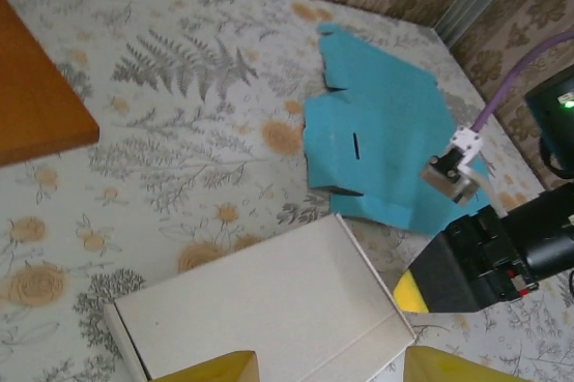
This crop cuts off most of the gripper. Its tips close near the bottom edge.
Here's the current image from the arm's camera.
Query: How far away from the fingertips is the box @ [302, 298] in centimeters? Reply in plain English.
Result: The fingertips are 21.1 centimetres from the box @ [302, 298].
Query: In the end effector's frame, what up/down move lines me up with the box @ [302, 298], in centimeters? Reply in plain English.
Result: The up/down offset of the box @ [302, 298] from the tool axis, in the gripper's own frame, is 11.3 centimetres down.
